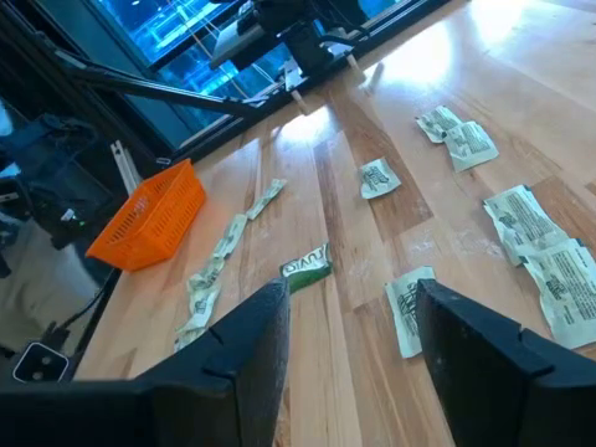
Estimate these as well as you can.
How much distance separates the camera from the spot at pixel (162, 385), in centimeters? Approx. 3.9 centimeters.
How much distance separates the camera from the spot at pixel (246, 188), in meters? Approx. 0.537 meters.
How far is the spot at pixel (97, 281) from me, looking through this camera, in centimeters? Approx. 59.4 centimeters.
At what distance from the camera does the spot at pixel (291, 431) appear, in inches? Approx. 9.3 inches.
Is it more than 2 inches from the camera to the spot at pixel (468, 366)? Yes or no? Yes.
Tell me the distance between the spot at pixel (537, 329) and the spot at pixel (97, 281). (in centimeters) Approx. 57.1 centimeters.
